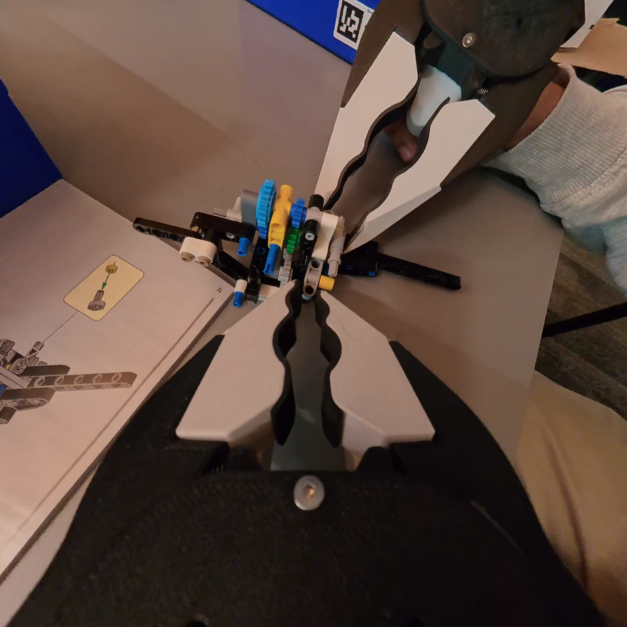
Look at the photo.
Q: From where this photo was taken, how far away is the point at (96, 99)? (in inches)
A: 7.6 in or so.
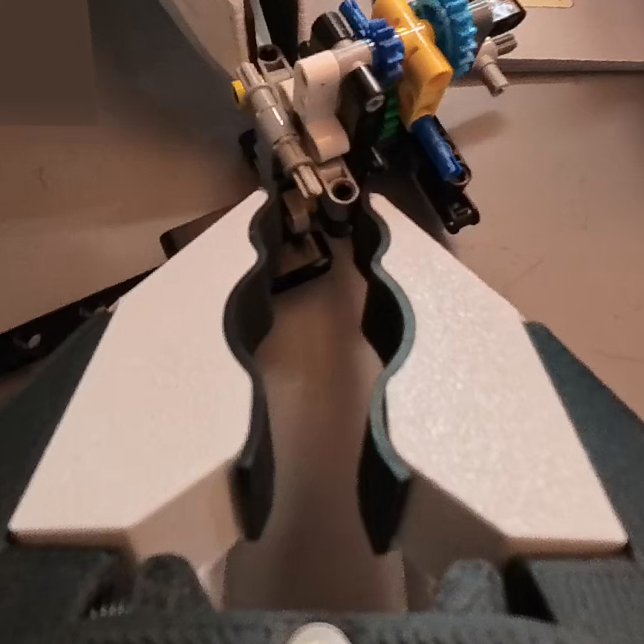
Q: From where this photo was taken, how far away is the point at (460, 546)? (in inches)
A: 2.8 in or so.
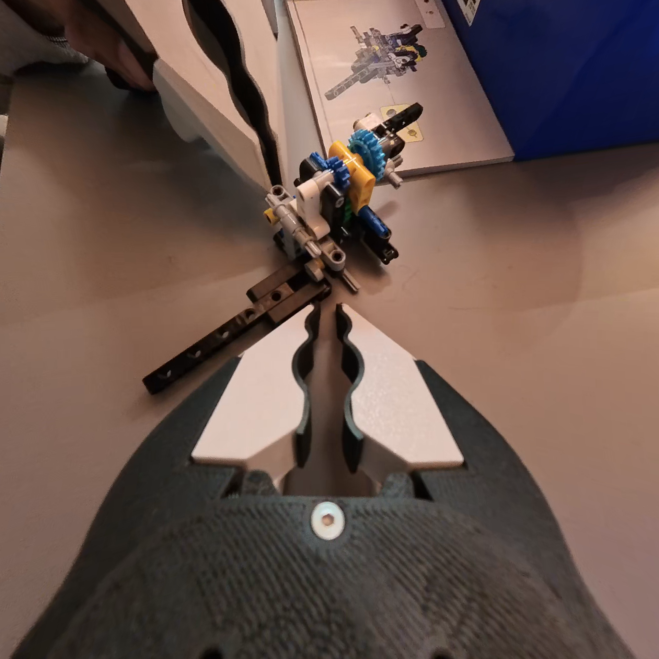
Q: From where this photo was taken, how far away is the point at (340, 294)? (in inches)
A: 6.4 in or so.
